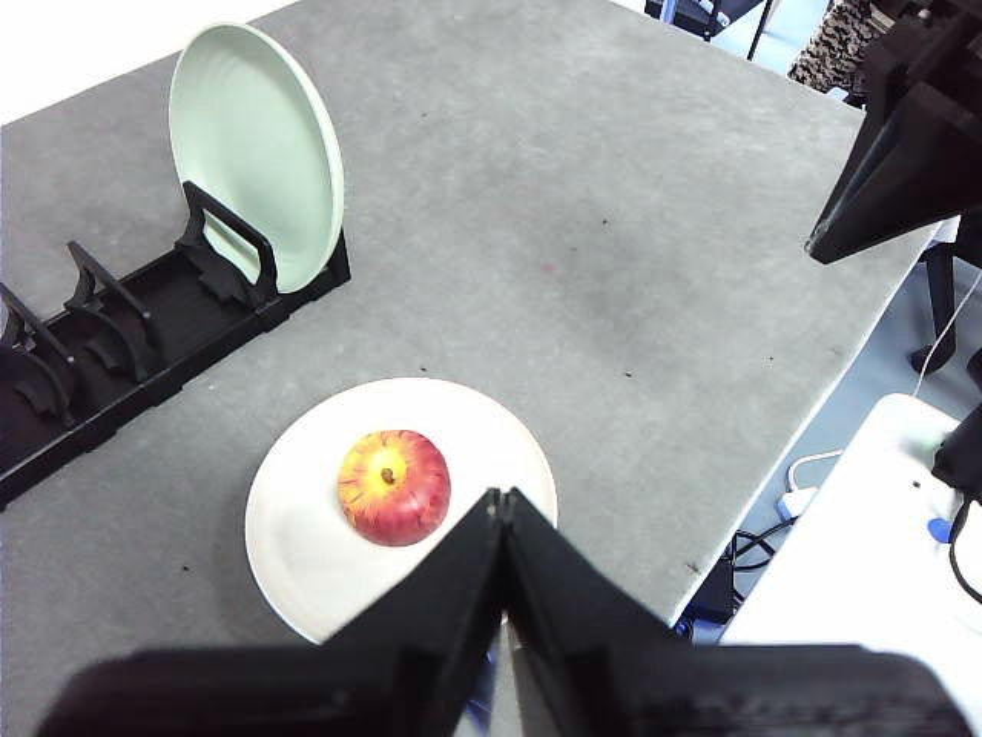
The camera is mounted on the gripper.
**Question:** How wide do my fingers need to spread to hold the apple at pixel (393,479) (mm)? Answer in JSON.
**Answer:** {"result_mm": 76}

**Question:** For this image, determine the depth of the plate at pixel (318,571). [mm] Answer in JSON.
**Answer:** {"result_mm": 450}

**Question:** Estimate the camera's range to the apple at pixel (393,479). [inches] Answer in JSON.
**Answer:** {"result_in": 18.2}

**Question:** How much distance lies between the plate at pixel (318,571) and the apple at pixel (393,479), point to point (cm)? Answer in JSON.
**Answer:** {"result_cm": 7.5}

